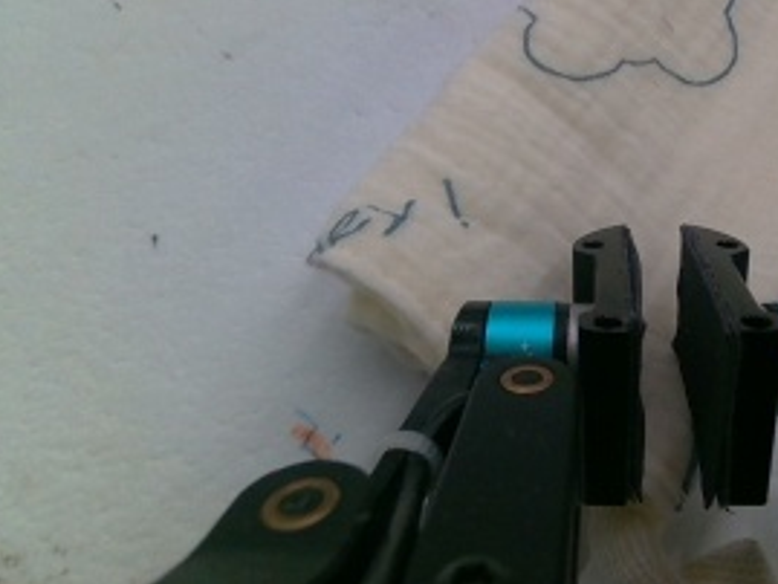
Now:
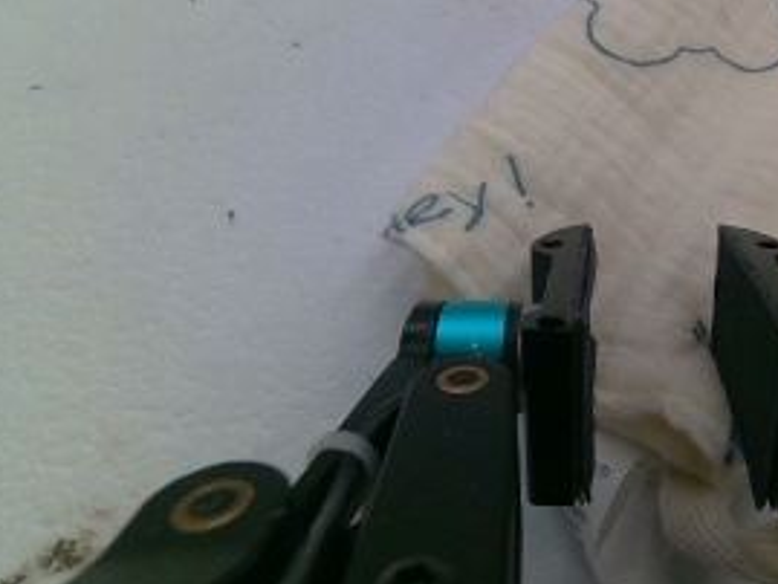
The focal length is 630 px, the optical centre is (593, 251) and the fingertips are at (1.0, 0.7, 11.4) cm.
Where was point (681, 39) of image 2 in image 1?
[622, 50]
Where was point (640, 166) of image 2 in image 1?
[585, 186]
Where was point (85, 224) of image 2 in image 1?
out of view
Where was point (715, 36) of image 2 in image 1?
[657, 46]
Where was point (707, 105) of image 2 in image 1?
[649, 120]
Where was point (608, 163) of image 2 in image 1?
[553, 185]
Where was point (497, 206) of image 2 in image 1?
[433, 227]
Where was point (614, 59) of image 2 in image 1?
[552, 75]
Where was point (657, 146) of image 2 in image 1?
[601, 164]
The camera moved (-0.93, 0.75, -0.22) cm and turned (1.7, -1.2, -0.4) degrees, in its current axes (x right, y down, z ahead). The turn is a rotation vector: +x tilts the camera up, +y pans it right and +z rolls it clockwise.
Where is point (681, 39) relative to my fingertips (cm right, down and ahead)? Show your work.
Match in image 1: (622, 50)
Lens distortion: small
Without the rotation = (622, 50) rotated by (-1.7, 1.2, 0.4) degrees = (636, 70)
Parallax in x = 636 - 681 = -45 px
Pixels from centre = 636 - 593 = 43 px
Depth = (focal length * move right - pixels from centre * move ahead) / parallax = (630 * (-0.93) - 43 * (-0.22)) / (-45) = (-585.9 - (-9.46)) / (-45) = -576.44 / (-45) = 12.8 cm
Right of the camera = (x - centre x) * depth / focal length = (681 - 593) * 12.8 / 630 = 1.8 cm
Down from the camera = (y - centre y) * depth / focal length = (39 - 251) * 12.8 / 630 = -4.3 cm
Offset = (right, down, depth) - fingertips = (1.8, -4.3, 12.8) - (1.0, 0.7, 11.4) = (0.8, -5.0, 1.4) cm
Would closing now pinch that exact spot? no
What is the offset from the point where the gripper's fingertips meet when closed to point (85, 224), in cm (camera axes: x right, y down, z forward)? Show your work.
Match in image 1: out of view, so can't triangulate
Depth by eye: about 12.2 cm
Right of the camera: about -10.0 cm
Down from the camera: about -0.5 cm
Offset = (right, down, depth) - fingertips = (-10.0, -0.5, 12.2) - (1.0, 0.7, 11.4) = (-11.0, -1.2, 0.8) cm
Would closing now pinch that exact spot? no
